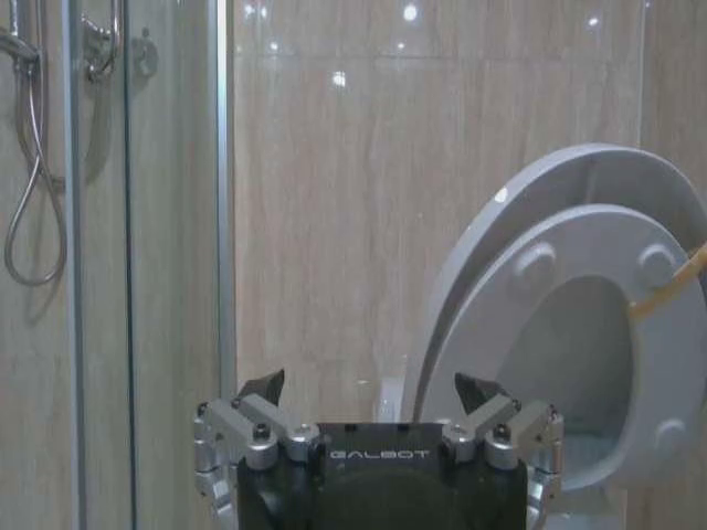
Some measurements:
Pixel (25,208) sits 82.8 centimetres from the camera.
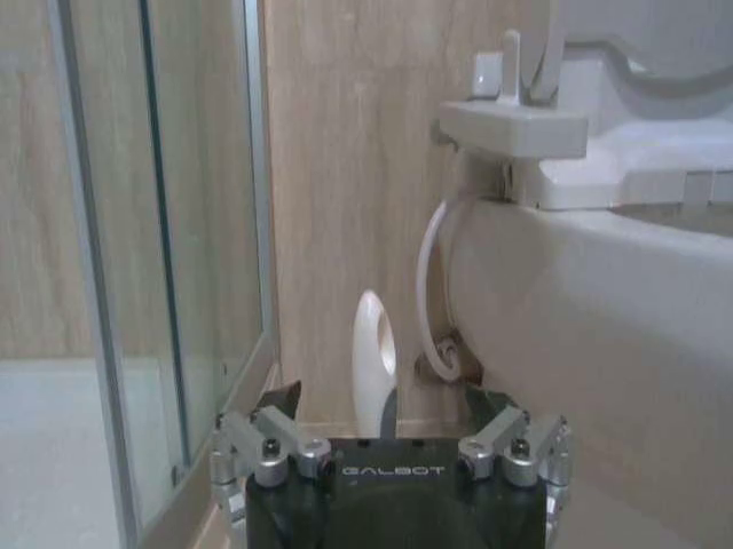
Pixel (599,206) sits 40.3 centimetres from the camera.
